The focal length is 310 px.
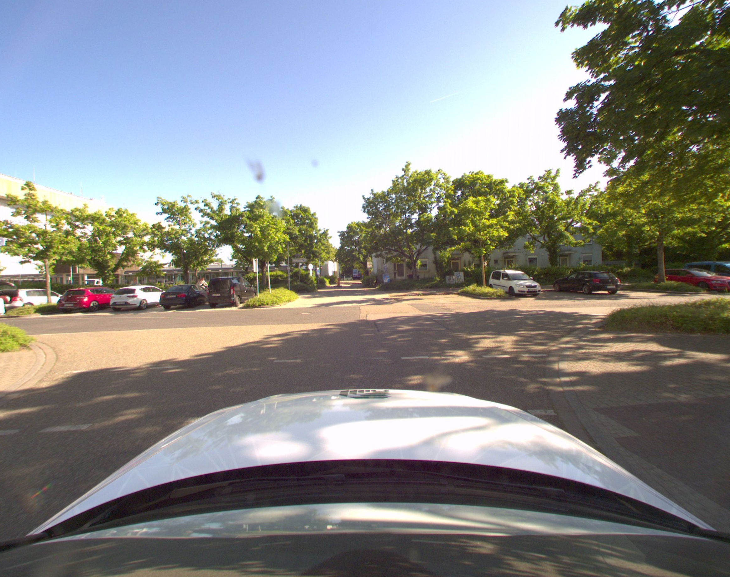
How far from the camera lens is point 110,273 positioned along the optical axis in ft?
93.7

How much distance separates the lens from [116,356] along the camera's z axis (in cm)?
647

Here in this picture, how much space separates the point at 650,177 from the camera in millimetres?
9534

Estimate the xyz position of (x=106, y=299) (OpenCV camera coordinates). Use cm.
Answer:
(-1655, 70, 1930)

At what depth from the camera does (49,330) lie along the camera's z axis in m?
10.6

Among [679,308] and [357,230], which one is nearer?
[679,308]

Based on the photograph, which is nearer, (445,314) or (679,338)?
(679,338)

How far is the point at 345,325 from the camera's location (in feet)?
30.4

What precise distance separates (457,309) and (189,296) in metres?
15.3

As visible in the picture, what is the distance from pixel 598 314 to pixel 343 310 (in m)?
9.23

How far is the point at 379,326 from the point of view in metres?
8.77

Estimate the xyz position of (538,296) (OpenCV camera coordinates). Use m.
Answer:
(10.05, 0.43, 17.92)

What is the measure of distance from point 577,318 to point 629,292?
45.4 ft

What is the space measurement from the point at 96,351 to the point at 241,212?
56.4 ft

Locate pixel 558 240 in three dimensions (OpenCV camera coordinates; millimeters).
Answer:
(15581, -3890, 24735)

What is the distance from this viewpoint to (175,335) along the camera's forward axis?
8799 mm

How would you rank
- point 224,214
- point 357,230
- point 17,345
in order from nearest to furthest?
point 17,345
point 224,214
point 357,230

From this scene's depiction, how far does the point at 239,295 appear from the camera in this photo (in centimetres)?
1879

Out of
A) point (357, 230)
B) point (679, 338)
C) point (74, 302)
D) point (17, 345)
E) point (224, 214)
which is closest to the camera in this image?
point (679, 338)

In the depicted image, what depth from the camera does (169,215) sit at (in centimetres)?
2736

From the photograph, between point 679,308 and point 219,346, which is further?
point 679,308

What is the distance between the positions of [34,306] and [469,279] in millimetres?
30445

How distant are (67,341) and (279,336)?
241 inches
